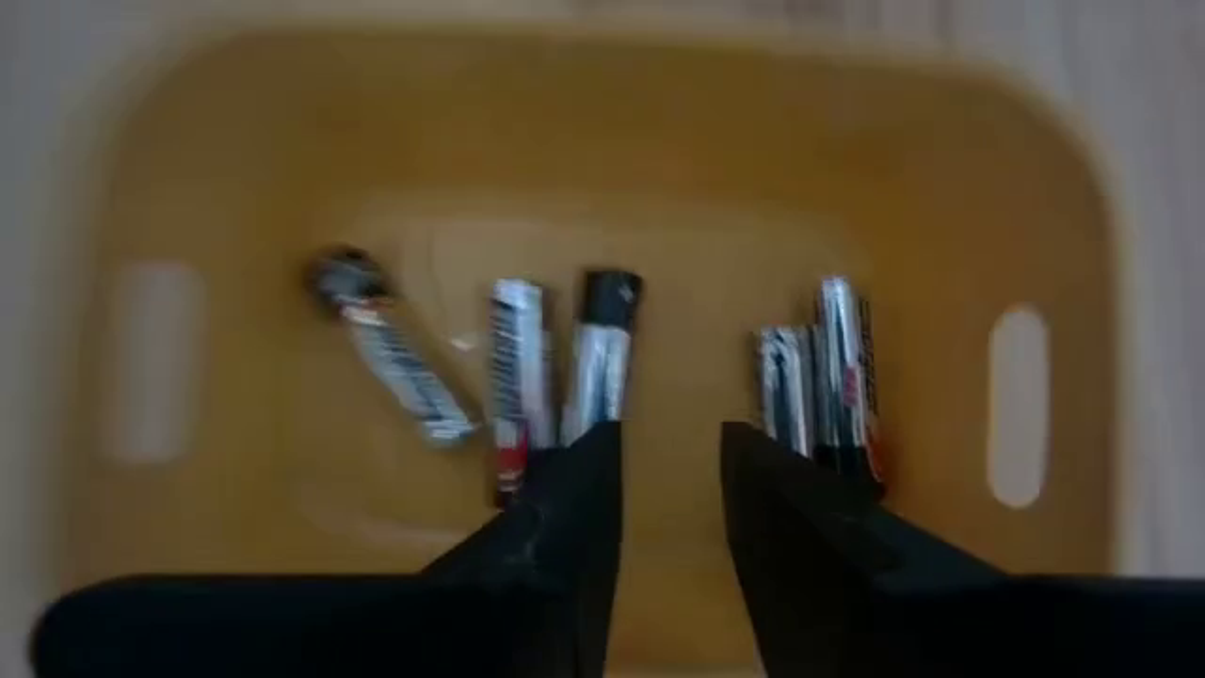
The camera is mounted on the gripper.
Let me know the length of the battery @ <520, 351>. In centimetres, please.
It comes to about 4 centimetres.
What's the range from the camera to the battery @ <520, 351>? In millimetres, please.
About 133 millimetres.
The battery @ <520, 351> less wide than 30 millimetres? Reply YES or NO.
YES
